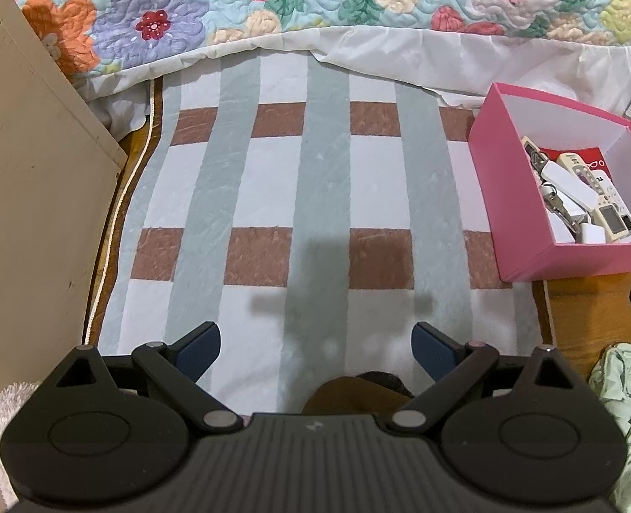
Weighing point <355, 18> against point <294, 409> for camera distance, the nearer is point <294, 409>.
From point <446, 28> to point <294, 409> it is 499 mm.
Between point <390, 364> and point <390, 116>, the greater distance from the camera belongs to point <390, 116>.
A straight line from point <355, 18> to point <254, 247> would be 338 mm long.
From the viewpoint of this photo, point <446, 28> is 327 mm away.
